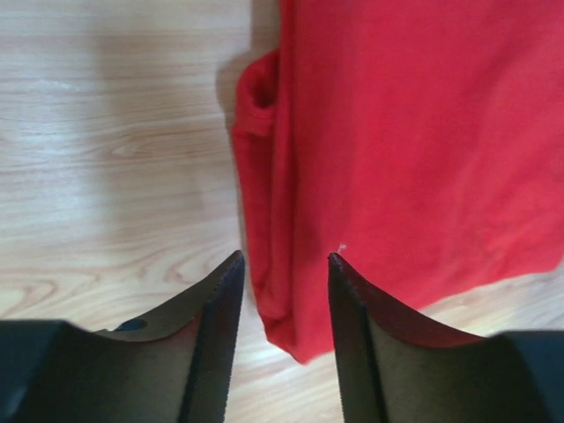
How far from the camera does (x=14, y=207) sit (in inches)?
5.35

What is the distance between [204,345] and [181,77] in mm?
105

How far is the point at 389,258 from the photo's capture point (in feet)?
0.62

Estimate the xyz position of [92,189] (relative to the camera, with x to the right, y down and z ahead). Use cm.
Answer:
(-8.2, -1.1, 14.4)

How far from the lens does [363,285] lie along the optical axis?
10.7cm

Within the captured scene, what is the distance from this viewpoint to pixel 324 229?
161mm

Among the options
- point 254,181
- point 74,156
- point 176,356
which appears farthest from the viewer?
point 254,181

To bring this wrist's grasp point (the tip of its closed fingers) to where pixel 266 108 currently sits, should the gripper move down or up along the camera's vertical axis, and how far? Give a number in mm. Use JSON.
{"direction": "up", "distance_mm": 64}

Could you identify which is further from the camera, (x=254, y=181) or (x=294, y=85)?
(x=254, y=181)

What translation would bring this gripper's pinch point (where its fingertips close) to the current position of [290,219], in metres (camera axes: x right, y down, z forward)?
(0.002, -0.018, 0.013)

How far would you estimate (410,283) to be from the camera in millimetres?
202

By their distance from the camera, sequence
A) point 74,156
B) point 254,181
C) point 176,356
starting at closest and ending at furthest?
point 176,356, point 74,156, point 254,181

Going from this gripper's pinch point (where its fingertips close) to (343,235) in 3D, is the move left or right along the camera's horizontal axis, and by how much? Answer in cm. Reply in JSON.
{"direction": "right", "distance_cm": 2.8}

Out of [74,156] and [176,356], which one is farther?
[74,156]

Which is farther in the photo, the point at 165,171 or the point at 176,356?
the point at 165,171

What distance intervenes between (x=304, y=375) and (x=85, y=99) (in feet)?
0.80

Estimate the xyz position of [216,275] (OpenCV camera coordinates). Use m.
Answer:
(-0.024, 0.020, 0.114)

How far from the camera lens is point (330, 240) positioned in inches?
6.48

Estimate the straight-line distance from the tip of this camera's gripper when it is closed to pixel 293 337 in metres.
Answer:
0.06

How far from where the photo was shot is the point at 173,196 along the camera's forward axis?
158mm

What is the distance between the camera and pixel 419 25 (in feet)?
0.47

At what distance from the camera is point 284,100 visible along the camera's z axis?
139 mm

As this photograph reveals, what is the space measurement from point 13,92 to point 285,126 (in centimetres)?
9.8

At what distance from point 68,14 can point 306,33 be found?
0.08 meters

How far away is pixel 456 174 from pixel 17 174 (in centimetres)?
20.6

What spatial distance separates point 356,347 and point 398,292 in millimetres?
125

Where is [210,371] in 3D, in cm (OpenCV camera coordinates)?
(-1.8, 3.7, 8.1)
